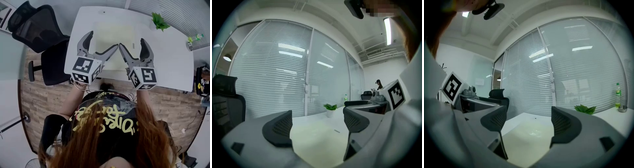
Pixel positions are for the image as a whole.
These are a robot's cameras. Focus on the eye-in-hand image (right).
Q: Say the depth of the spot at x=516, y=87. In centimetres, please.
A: Roughly 80.6 cm.
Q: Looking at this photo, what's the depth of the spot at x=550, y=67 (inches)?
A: 20.4 in.
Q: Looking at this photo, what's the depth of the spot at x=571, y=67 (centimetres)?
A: Looks like 40.1 cm.
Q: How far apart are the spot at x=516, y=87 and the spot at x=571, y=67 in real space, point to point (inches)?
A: Straight line: 31.4 in.
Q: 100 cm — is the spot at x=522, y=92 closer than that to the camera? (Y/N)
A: Y
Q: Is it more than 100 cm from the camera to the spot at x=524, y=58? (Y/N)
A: N
